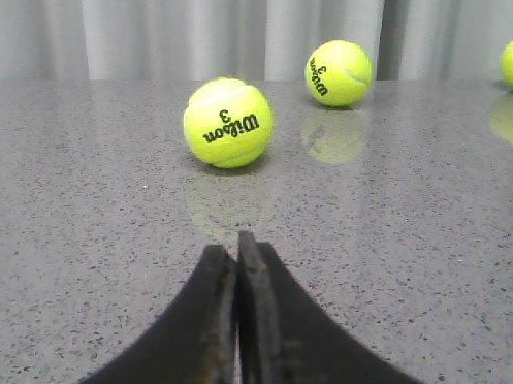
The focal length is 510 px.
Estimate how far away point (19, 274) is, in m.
0.261
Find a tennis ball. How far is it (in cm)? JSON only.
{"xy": [228, 115], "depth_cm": 34.8}
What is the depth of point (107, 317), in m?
0.231
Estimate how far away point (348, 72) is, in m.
0.477
